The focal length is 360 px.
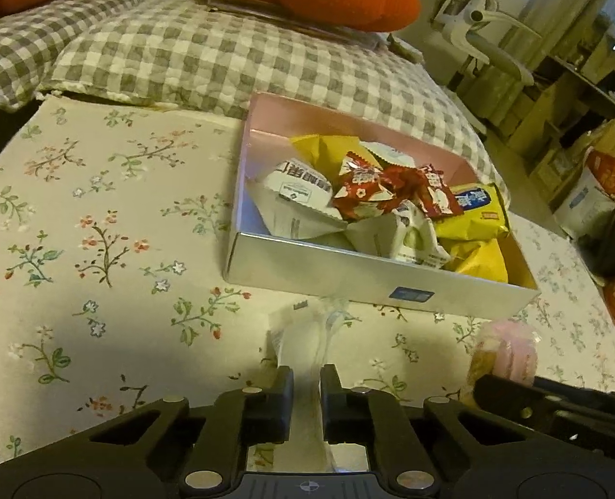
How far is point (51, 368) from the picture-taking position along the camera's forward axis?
14.5cm

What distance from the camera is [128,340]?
173 millimetres

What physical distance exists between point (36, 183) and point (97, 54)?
0.157 m

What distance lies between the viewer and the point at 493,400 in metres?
0.146

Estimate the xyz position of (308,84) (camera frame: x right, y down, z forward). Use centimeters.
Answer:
(0.1, -17.4, 35.3)

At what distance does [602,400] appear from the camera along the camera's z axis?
12.7 cm

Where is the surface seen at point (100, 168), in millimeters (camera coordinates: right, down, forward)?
(-160, -67, 246)

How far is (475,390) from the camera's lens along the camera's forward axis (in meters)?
0.158

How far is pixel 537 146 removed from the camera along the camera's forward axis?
1906 mm

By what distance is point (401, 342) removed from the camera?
239 mm

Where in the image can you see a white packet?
(305, 341)

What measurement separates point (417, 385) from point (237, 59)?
33.5 cm

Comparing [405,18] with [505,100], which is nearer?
[405,18]

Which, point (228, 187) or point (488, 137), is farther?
point (488, 137)

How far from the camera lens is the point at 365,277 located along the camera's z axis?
225mm

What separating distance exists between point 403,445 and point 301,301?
167mm

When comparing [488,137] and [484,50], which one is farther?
[488,137]

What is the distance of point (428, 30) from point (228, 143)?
2.086m
